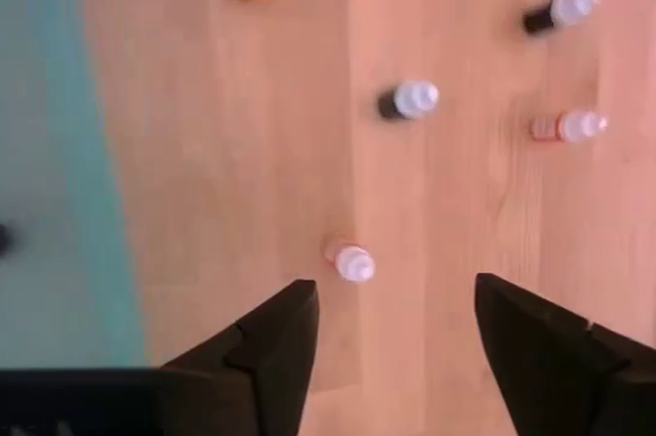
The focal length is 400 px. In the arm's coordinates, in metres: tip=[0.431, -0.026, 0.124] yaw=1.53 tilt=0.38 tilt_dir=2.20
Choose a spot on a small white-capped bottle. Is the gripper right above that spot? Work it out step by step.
Small white-capped bottle: pixel (351, 260)
Going straight down, the gripper lands at: (311, 225)
Gap right in the picture ≈ 0.016 m
Gap up in the picture ≈ -0.015 m
Picture right, in the arm's axes = (cos(yaw), sin(yaw)) = (cos(1.53), sin(1.53)) = (0.041, 0.999)
Picture up, in the arm's axes = (-sin(yaw), cos(yaw)) = (-0.999, 0.041)
Move = gap right × picture right + gap up × picture up = 0.016 × (0.041, 0.999) + (-0.015) × (-0.999, 0.041) = (0.016, 0.015) m
Target = tip + move = (0.431, -0.026) + (0.016, 0.015) = (0.447, -0.011) m
Distance to move = √(0.016² + 0.015²) = 0.022 m
Lined up (within 0.02 m)? 0.022 ≥ 0.02, so no
